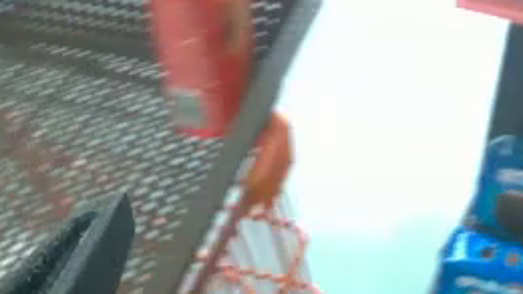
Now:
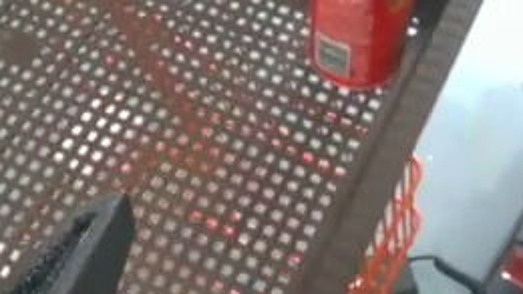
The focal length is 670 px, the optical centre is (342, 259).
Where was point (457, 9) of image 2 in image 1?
[284, 46]
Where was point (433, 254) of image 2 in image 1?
out of view
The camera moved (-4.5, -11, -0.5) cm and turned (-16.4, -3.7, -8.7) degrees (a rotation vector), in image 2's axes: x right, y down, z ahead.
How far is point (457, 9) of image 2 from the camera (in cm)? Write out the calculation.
Same point in image 1: (284, 46)
Lens distortion: small
With the camera's turn undone = (284, 46) rotated by (16.4, 3.7, 8.7) degrees = (376, -196)
Disparity in y = -196 - 9 = -205 px
Pixels from centre = -196 - 259 = -455 px
Depth = (focal length × move down - pixels from centre × move ahead) / disparity = (670 × (-11) - (-455) × (-0.5)) / (-205) = (-7370 - 227.5) / (-205) = -7597.5 / (-205) = 37.1 cm
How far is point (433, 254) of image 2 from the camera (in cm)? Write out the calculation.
Same point in image 1: out of view, so can't triangulate
Depth by eye ≈ 118.4 cm
